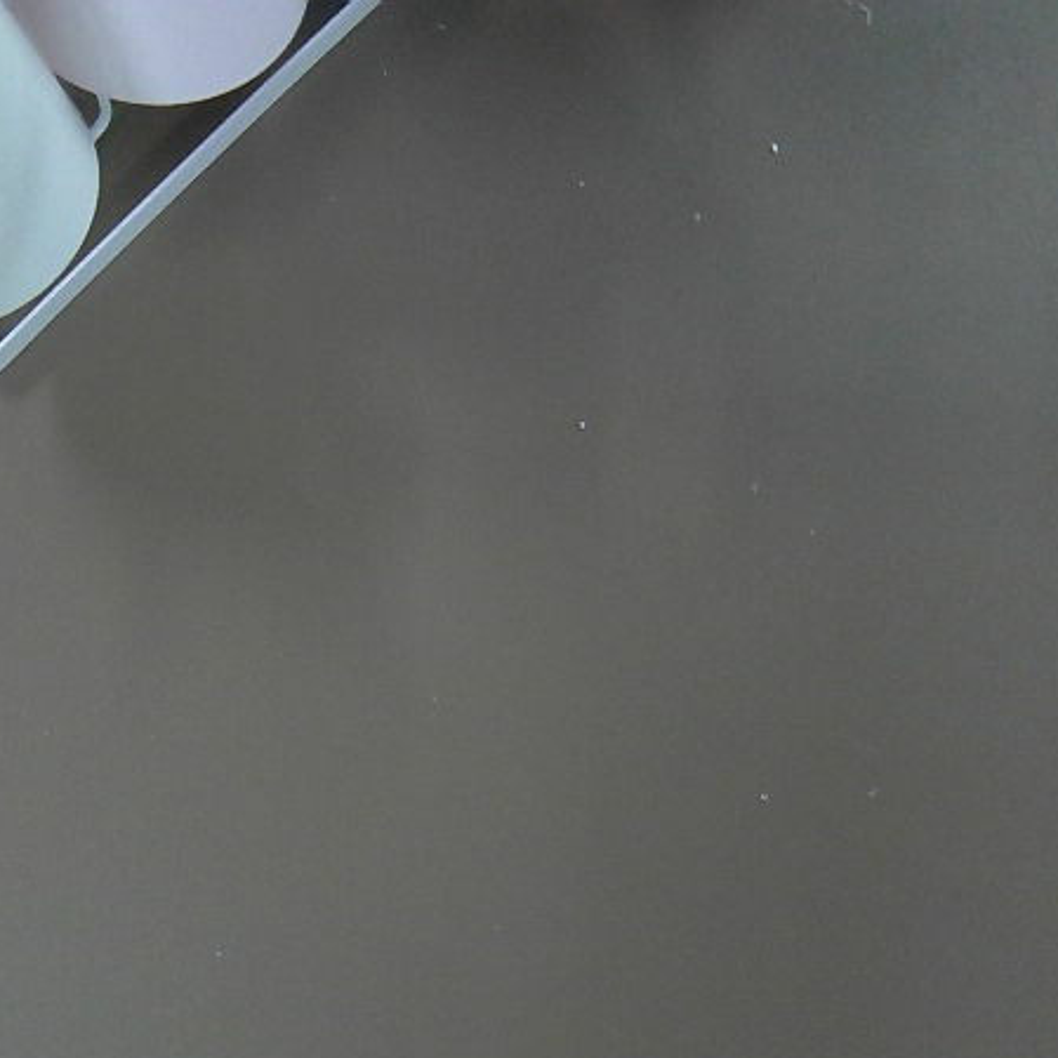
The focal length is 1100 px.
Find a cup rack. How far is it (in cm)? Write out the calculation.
Pixel: (156, 151)
Edges: (99, 111), (180, 194)
Size in pixels = √((180 - 99)² + (194 - 111)²) = 116 px
Real size ≈ 3.4 cm
Depth = focal length × real size / size in pixels = 1100 × 3.4 / 116 = 32.2 cm
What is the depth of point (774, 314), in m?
0.357
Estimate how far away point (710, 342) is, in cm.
35.6
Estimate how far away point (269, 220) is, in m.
0.348
